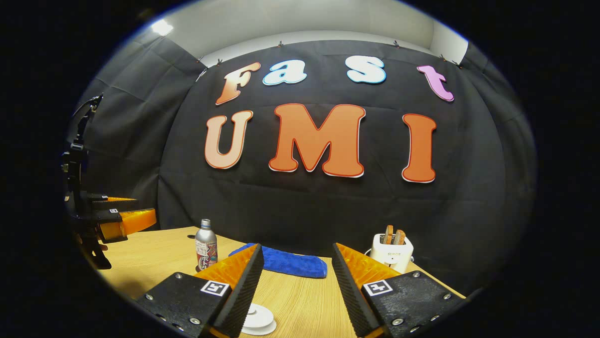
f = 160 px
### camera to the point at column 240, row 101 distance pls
roughly 809 mm

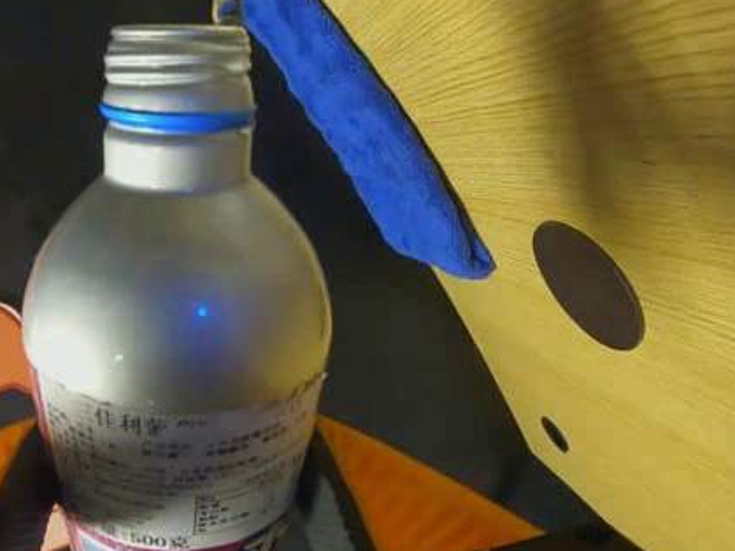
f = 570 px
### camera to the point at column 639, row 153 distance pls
roughly 215 mm

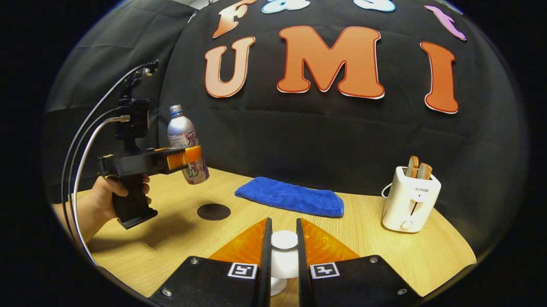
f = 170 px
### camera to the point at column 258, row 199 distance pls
roughly 542 mm

